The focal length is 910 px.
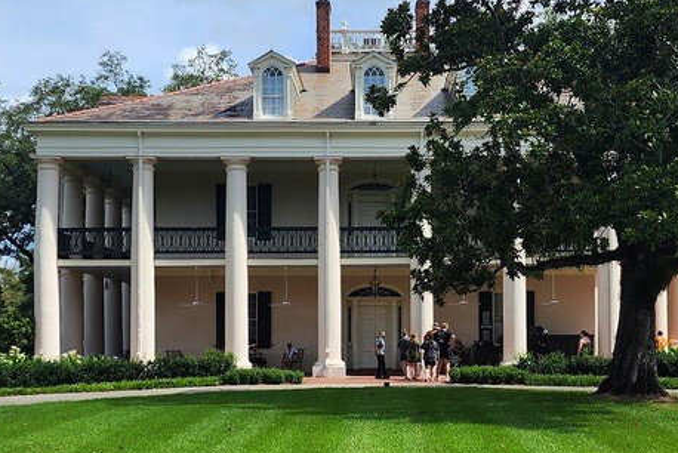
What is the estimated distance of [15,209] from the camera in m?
40.2

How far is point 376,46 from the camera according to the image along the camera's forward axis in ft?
112

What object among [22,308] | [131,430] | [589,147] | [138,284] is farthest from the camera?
[22,308]

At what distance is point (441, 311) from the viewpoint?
32.0m

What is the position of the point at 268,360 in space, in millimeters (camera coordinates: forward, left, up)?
(31972, 2474, -4732)

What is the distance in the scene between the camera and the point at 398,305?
31881 millimetres

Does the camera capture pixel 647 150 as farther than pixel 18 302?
No

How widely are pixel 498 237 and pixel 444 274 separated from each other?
1.47 metres

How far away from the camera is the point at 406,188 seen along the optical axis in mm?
17544

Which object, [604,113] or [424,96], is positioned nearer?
[604,113]

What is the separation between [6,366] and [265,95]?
1131 centimetres

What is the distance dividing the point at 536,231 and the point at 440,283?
93.3 inches

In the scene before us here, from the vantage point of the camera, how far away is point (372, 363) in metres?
31.7

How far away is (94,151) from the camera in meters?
28.7

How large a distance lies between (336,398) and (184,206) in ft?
53.7

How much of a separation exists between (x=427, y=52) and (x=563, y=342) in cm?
1598

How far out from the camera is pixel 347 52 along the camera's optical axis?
34382 mm

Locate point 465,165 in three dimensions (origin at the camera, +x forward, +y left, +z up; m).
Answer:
(16.93, -2.37, 1.15)

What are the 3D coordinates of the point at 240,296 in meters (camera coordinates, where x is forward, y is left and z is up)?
(28.07, 3.02, -2.17)

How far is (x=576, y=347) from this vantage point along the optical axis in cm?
3034

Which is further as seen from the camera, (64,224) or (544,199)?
(64,224)

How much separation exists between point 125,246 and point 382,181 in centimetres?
927

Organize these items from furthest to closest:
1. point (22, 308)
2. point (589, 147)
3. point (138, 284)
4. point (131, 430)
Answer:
point (22, 308)
point (138, 284)
point (589, 147)
point (131, 430)
